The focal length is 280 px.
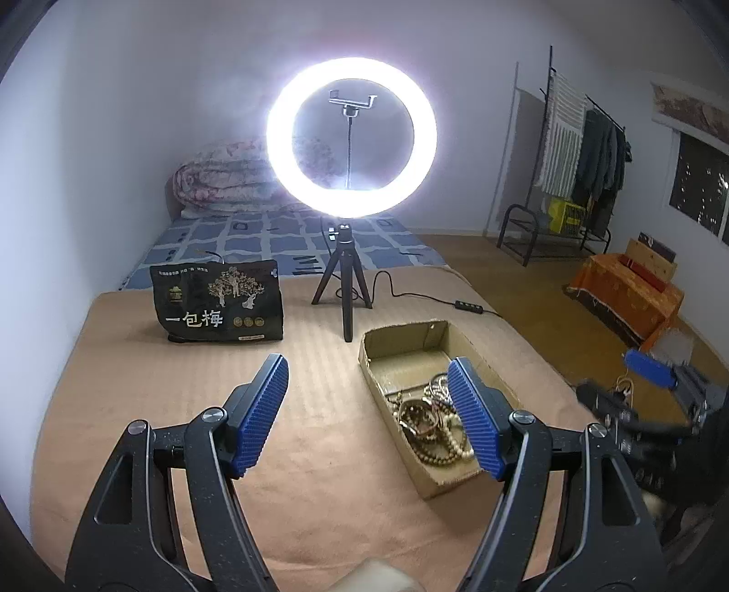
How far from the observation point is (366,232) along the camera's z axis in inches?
40.79

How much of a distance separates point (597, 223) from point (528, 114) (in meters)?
1.14

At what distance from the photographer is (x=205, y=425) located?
2.81 inches

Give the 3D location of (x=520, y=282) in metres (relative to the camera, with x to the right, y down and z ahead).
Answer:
(0.947, -0.031, 1.542)

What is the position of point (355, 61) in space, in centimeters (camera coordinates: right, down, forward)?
(-1.5, -32.3, 30.6)

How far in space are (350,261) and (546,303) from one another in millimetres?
1373

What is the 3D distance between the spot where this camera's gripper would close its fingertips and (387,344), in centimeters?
33.4

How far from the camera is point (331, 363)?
449mm

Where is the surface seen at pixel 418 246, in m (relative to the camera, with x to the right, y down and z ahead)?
(0.184, -0.146, 0.971)

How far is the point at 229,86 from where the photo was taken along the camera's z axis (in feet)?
3.45

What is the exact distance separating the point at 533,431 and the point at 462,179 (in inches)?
82.21

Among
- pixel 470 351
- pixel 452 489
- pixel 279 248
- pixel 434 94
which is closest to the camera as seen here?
pixel 452 489

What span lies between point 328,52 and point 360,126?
51.1cm

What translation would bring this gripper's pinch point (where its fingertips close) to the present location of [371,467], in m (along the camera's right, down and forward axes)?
(0.007, 0.189, 0.167)

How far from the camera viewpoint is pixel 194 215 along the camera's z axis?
1.00 metres

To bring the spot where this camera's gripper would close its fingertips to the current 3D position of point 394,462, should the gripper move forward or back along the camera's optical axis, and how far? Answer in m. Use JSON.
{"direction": "forward", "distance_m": 0.176}

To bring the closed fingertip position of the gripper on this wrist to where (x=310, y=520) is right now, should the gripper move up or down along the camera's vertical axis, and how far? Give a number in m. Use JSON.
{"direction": "down", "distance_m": 0.224}

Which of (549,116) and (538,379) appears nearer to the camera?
(538,379)

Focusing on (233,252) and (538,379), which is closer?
(538,379)

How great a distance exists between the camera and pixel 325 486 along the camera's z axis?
268 mm

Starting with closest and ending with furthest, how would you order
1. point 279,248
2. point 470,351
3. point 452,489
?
point 452,489
point 470,351
point 279,248

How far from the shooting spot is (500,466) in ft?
0.21

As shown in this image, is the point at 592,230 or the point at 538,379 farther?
the point at 592,230

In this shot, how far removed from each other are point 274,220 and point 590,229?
2.57m

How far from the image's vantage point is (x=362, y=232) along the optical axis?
1.03 m

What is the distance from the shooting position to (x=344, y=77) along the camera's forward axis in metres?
0.32

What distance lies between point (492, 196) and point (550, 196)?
0.51 metres
